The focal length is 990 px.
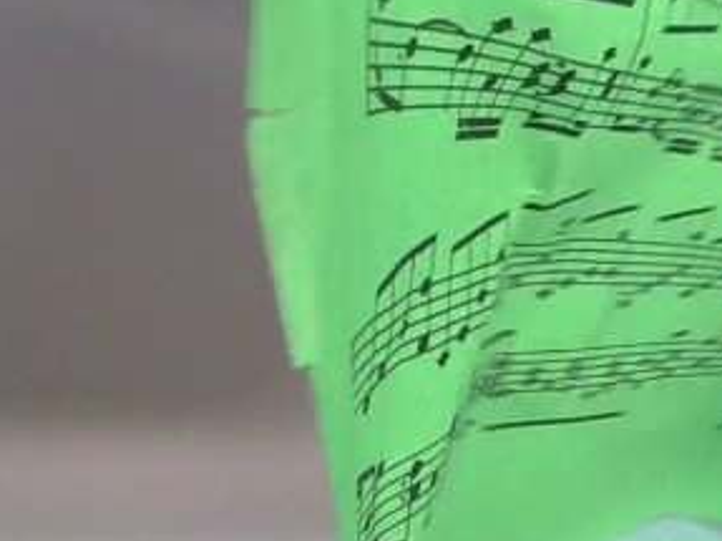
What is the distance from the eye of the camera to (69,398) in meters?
0.65

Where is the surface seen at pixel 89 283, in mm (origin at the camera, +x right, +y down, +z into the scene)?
(-167, 8, 605)

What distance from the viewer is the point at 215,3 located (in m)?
0.55

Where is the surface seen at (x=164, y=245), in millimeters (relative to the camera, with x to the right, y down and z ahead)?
(-122, -15, 616)

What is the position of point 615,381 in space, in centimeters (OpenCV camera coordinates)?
(4.6, 2.0, 17.7)

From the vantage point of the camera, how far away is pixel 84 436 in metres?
0.67

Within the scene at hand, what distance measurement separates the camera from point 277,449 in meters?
0.76

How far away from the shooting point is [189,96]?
569 mm

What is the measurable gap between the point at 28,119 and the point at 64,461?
0.26 m

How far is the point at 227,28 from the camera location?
0.56 m

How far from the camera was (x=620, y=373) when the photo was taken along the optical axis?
17.7cm

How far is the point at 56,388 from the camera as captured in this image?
63.7 cm

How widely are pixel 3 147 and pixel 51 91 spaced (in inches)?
1.58

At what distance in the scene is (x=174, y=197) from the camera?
23.64 inches

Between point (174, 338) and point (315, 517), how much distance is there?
0.25 meters
